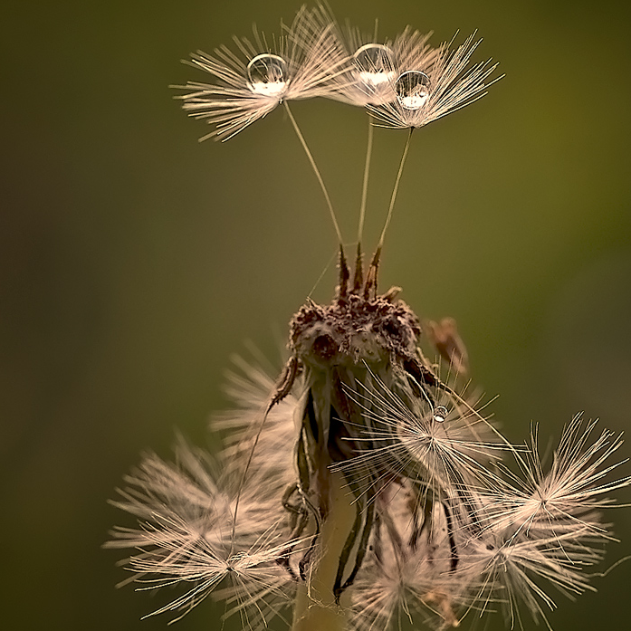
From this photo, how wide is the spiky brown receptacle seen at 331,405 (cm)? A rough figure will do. About 1cm, judging by the image.
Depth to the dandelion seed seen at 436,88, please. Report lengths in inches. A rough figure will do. It's about 3in away.
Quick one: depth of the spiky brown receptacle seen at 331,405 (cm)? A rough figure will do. Close to 8cm.
